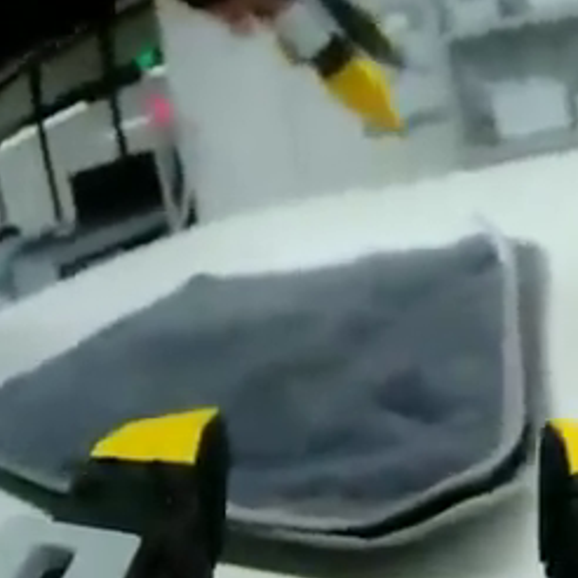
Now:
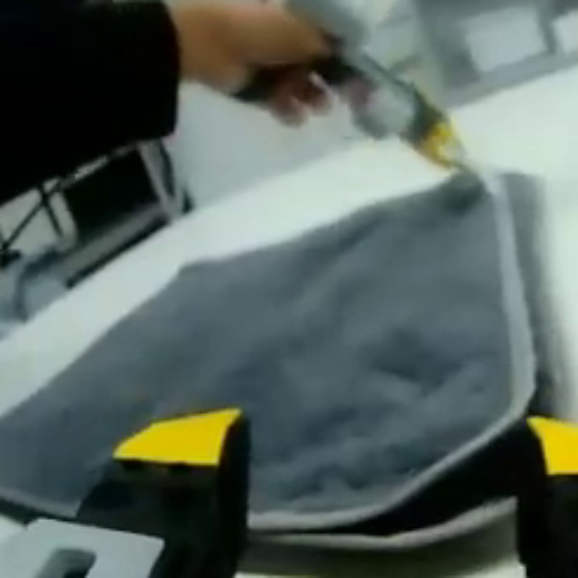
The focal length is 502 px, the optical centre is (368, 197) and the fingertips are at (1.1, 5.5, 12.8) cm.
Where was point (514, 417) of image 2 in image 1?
[502, 457]
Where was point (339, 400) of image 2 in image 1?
[337, 420]
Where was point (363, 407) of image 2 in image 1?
[360, 429]
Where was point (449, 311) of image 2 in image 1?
[448, 353]
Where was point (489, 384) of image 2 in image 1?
[481, 423]
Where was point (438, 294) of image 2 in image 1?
[437, 337]
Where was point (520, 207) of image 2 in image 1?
[524, 272]
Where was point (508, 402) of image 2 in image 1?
[498, 443]
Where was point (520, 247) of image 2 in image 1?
[520, 308]
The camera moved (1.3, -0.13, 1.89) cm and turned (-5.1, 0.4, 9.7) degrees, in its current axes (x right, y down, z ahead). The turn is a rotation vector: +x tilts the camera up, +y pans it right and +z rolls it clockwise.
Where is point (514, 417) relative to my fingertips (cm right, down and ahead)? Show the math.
Same point in image 1: (502, 457)
Lens distortion: too large to triangulate
Depth ≈ 12.2 cm
Right of the camera ≈ 3.9 cm
Down from the camera ≈ 5.9 cm
From the fingertips = (right, down, depth) - fingertips = (3.9, 5.9, 12.2) - (1.1, 5.5, 12.8) = (2.8, 0.4, -0.6) cm
Between the fingers? maybe
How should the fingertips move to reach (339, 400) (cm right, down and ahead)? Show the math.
Same point in image 1: (337, 420)
Lens distortion: too large to triangulate
Depth ≈ 18.0 cm
Right of the camera ≈ -1.1 cm
Down from the camera ≈ 7.8 cm
From the fingertips = (right, down, depth) - fingertips = (-1.1, 7.8, 18.0) - (1.1, 5.5, 12.8) = (-2.2, 2.3, 5.2) cm
Between the fingers? no
